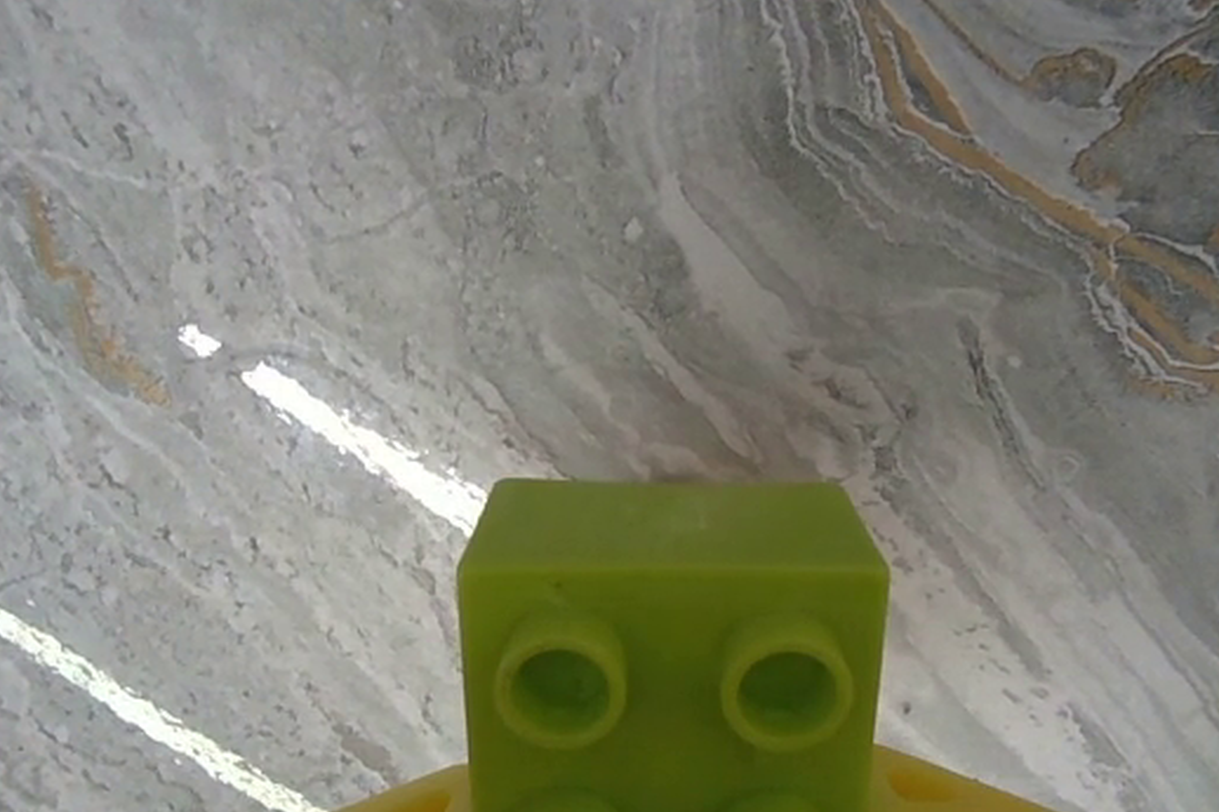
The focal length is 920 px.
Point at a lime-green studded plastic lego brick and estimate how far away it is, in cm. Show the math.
Location: (676, 641)
Opposite edges: (471, 749), (871, 749)
Apparent size = 871 - 471 = 400 px
Real size: about 3.0 cm
Distance = focal length * real size / apparent size = 920 * 3.0 / 400 = 6.9 cm
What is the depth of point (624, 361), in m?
0.126
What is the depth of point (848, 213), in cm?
11.7
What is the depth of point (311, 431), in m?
0.132
